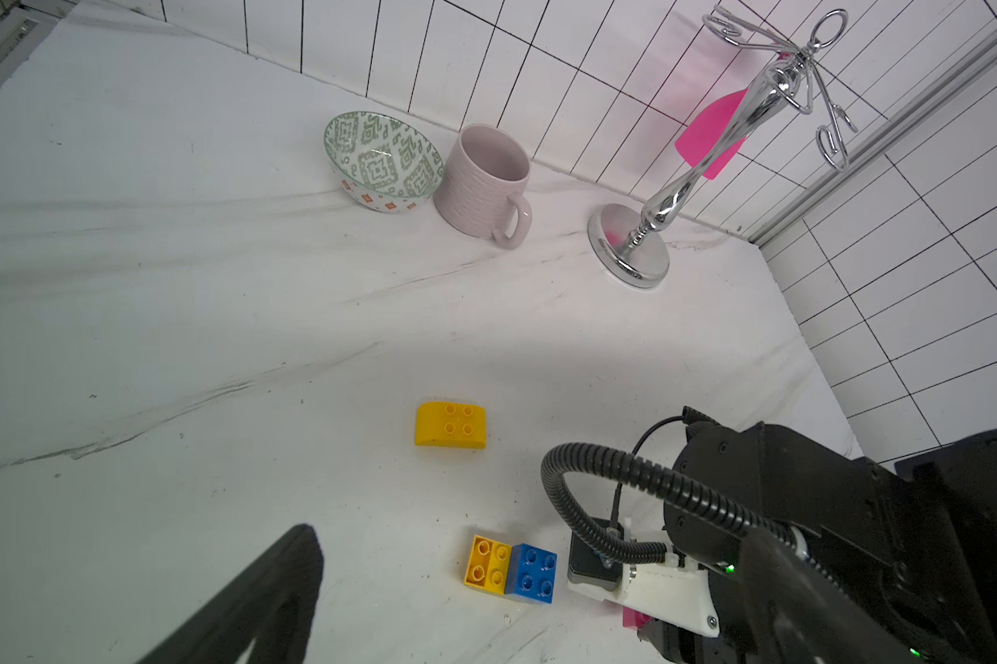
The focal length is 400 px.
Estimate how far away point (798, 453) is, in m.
0.159
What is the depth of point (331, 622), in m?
0.255
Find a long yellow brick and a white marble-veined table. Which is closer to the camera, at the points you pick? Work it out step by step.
Long yellow brick: pixel (451, 426), depth: about 33.7 cm
White marble-veined table: pixel (195, 333), depth: about 29.3 cm
Depths: 29.3 < 33.7
Answer: white marble-veined table
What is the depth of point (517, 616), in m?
0.309
